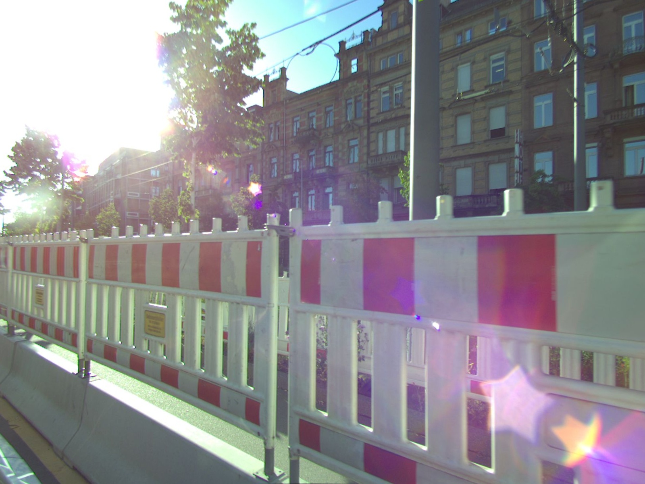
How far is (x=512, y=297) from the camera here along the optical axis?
326cm

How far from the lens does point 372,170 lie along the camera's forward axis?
33.1 metres

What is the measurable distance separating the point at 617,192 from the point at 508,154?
6671mm

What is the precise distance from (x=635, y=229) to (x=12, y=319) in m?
29.0

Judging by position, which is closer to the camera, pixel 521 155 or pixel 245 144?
pixel 245 144

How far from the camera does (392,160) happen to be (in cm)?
3191

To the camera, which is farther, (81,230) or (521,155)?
(81,230)

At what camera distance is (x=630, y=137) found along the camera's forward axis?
23279mm

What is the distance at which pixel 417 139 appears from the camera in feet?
14.4

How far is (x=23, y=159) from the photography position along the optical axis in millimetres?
13707

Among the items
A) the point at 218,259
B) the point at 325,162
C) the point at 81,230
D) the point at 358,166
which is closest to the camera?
the point at 358,166

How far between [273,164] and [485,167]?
22095 millimetres

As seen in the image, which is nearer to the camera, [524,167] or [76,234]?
[524,167]

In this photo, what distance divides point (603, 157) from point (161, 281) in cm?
2649

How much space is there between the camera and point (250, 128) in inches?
71.4

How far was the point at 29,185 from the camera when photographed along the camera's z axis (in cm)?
1389

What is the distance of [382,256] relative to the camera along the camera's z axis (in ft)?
110

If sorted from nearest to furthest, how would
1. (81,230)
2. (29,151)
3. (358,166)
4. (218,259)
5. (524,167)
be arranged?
(29,151) → (524,167) → (358,166) → (218,259) → (81,230)

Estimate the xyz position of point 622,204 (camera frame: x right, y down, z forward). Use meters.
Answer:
(17.11, -2.10, 23.38)

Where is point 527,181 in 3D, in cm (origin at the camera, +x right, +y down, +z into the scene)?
(1340, -387, 2671)

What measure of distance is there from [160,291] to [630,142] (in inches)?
1065

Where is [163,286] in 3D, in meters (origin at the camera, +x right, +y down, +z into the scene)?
(-2.75, 0.74, 6.88)

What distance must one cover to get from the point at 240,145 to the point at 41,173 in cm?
1502
